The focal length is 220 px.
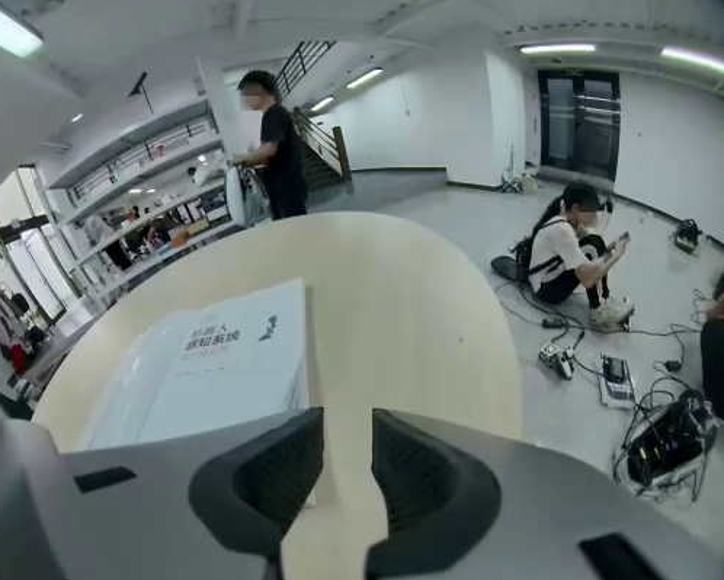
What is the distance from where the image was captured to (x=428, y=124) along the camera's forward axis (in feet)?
12.335

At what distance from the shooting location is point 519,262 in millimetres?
1281

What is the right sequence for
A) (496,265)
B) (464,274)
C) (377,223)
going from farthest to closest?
(496,265) > (377,223) > (464,274)

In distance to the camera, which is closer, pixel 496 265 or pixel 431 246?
pixel 431 246

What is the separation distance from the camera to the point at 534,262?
117.0cm

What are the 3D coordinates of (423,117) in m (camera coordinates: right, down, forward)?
(1.264, -3.450, 3.725)

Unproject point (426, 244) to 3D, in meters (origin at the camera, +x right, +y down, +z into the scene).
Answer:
(0.106, -0.074, 0.350)

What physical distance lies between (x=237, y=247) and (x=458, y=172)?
4517mm

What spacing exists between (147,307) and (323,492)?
56.9cm

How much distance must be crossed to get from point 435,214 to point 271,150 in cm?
232.8

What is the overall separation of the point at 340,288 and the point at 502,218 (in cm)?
299.7

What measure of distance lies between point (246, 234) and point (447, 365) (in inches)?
28.55

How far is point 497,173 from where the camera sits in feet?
10.948

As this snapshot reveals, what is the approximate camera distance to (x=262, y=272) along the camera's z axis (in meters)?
0.382

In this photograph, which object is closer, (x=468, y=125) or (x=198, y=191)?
(x=198, y=191)

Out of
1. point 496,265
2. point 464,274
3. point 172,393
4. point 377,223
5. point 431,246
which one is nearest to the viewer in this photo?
point 172,393

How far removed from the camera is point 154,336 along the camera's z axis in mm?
269

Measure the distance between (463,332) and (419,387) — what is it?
72mm

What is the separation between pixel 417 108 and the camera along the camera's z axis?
3.691m

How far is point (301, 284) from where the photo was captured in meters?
0.301

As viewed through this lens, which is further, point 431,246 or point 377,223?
point 377,223

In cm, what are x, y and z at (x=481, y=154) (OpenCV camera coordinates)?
(211.1, -237.4, 330.6)

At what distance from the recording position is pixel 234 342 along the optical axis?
22.9 cm
